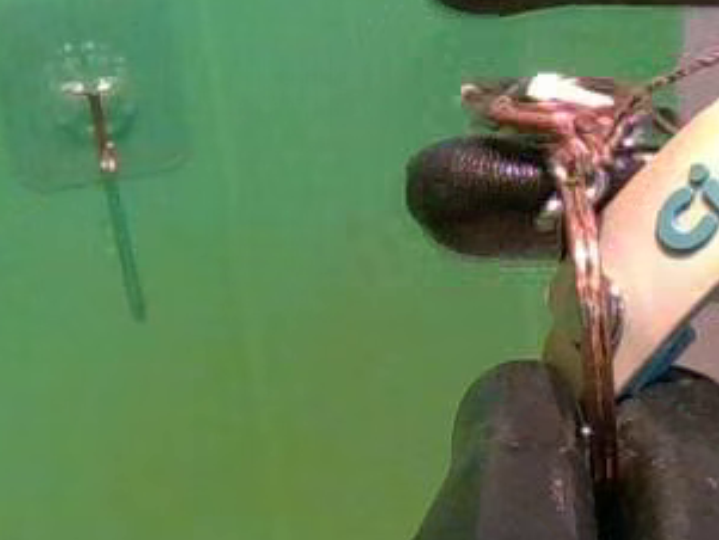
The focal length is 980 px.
How far off is the keys @ (576, 218) from whoever took this picture, in cm? Reply in plain English.
Answer: The keys @ (576, 218) sits about 9.1 cm away.
what is distance of pixel (146, 163) to the camera
[cm] Reply in plain English.
Answer: 34.3 cm from the camera.
Compute the depth of pixel (261, 197) in camera coordinates. [cm] Reply in plain English.
Answer: I'd estimate 36.2 cm.
